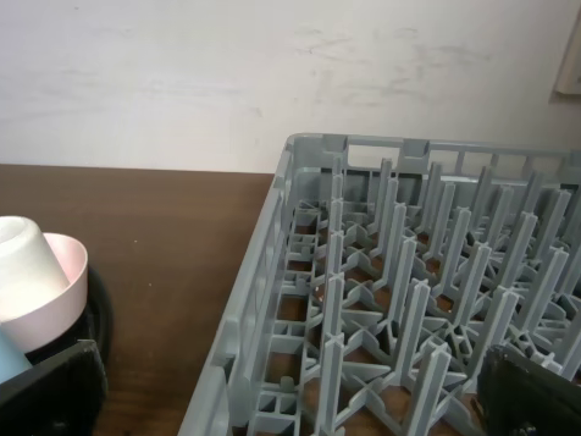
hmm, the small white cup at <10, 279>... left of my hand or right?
left

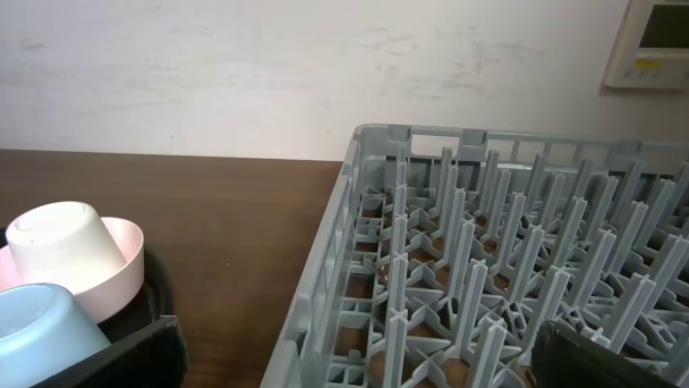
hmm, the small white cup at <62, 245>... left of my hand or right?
left

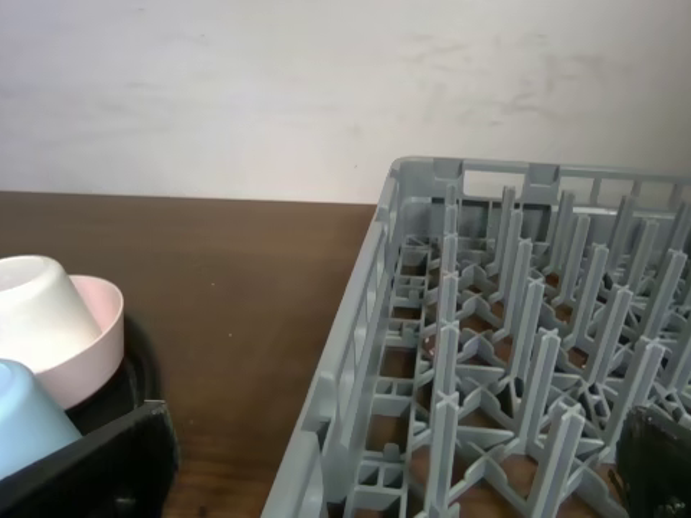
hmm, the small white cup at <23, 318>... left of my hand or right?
left

